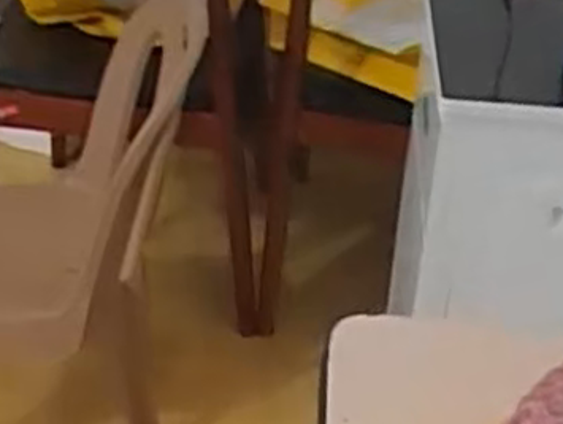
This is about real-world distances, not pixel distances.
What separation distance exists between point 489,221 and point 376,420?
592 millimetres

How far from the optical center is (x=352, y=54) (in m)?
1.674

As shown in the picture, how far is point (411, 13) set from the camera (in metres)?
1.508

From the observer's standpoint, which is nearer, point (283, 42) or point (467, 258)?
point (467, 258)

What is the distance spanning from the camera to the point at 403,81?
64.62 inches

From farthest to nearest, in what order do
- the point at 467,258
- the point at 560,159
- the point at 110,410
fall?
the point at 110,410 → the point at 467,258 → the point at 560,159

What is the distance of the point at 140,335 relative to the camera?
1.525 meters

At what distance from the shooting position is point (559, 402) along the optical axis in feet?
1.632

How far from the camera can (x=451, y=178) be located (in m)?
1.124

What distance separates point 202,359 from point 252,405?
13.6cm

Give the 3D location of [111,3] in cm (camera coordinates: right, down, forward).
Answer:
(-25.9, -31.8, 169.4)

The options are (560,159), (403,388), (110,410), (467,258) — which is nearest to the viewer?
(403,388)

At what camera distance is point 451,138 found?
1.087 metres

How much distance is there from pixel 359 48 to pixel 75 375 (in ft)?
2.147

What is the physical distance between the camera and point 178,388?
180.5 centimetres

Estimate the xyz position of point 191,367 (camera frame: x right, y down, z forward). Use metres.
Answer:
(-0.153, 0.265, 1.821)

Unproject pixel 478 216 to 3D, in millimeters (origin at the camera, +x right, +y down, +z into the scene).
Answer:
(215, 5, 1158)

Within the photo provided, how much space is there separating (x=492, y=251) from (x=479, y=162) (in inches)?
5.22

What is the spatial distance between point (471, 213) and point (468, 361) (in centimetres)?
54.6

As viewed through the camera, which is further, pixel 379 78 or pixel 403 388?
pixel 379 78

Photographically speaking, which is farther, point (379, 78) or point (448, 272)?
point (379, 78)

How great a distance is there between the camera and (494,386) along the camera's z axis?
2.018ft

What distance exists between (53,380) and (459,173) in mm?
789
